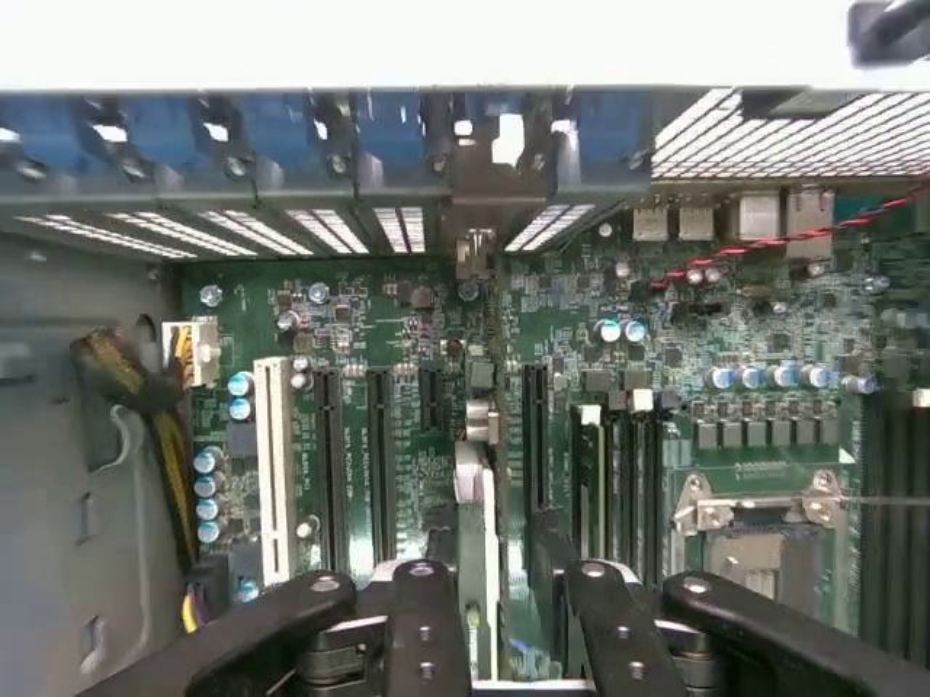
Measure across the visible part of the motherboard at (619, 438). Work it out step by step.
Physical size ≈ 27.3 cm
Edges: (198, 492), (862, 408)
Size in pixels = √((862 - 198)² + (492 - 408)²) = 669 px
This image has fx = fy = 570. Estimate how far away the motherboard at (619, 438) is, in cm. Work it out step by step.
Distance from the camera = focal length × physical size / size in pixels = 570 × 27.3 / 669 = 23.3 cm
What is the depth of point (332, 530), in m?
0.228
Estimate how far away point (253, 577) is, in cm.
22.5
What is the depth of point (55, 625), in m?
0.154
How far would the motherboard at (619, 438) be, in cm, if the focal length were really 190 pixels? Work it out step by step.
Distance from the camera = focal length × physical size / size in pixels = 190 × 27.3 / 669 = 7.8 cm
